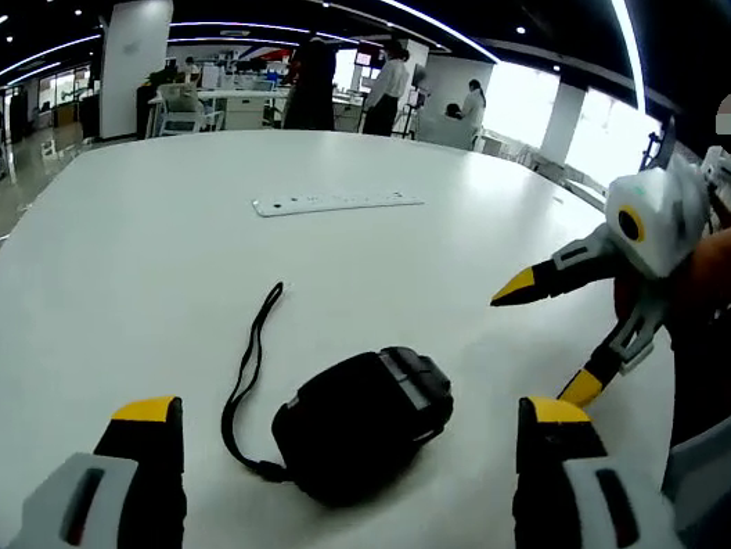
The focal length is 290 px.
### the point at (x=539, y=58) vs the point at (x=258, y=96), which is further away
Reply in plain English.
The point at (x=539, y=58) is more distant.

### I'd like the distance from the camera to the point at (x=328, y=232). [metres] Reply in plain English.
About 0.36 meters.

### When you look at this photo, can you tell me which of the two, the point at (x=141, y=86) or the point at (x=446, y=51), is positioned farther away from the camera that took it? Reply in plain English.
I think the point at (x=446, y=51).

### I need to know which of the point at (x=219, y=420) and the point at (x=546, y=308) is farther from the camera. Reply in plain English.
The point at (x=546, y=308) is deeper.

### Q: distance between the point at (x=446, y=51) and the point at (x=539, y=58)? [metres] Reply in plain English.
My estimate is 2.37 meters.

